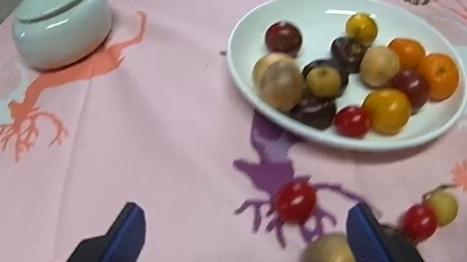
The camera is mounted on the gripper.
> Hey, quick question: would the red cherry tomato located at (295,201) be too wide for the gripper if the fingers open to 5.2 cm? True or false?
false
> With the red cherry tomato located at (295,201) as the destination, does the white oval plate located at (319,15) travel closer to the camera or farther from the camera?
closer
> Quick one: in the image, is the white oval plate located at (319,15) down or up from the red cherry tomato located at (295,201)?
up
